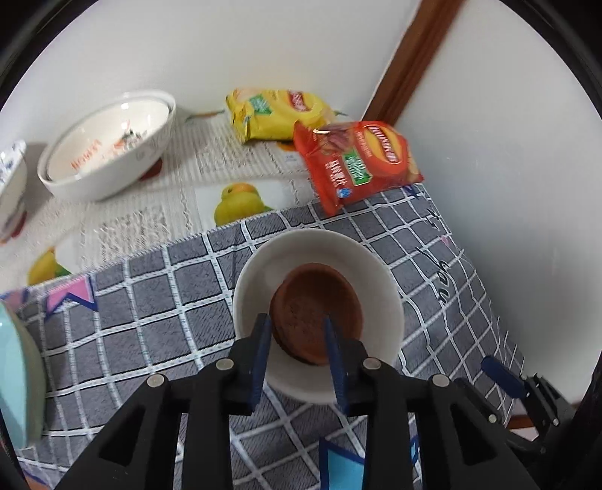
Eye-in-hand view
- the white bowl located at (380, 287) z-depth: 0.175 m
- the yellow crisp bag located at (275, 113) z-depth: 0.264 m
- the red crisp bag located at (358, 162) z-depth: 0.248 m
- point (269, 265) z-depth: 0.163 m
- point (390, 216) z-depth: 0.289 m
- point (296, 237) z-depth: 0.169 m
